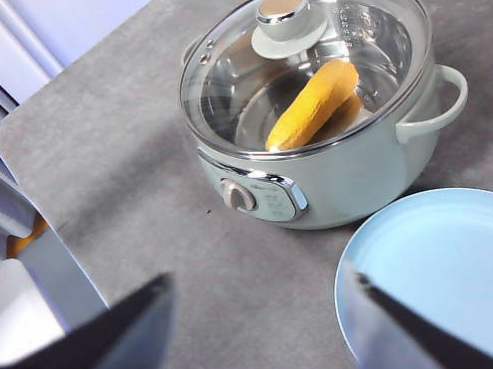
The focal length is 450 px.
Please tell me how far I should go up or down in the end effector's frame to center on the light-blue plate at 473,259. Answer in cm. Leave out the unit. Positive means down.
12.6

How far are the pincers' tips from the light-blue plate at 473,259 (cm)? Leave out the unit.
32.4

